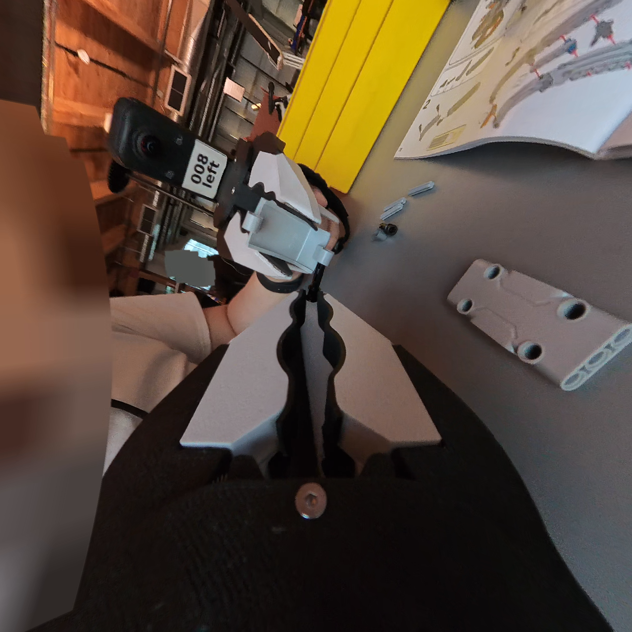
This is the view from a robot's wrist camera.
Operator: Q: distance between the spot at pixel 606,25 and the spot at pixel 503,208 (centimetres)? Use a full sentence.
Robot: The 3D distance between the spot at pixel 606,25 and the spot at pixel 503,208 comes to 6.0 centimeters.
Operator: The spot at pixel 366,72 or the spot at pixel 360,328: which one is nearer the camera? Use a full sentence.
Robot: Depth-wise, of the spot at pixel 366,72 and the spot at pixel 360,328, the nearer is the spot at pixel 360,328.
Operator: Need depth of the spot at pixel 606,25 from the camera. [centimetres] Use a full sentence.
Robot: Along the camera's viewing axis, the spot at pixel 606,25 is 9.0 centimeters out.
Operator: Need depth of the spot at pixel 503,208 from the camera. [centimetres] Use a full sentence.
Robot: The spot at pixel 503,208 lies at roughly 12.0 centimeters from the camera.
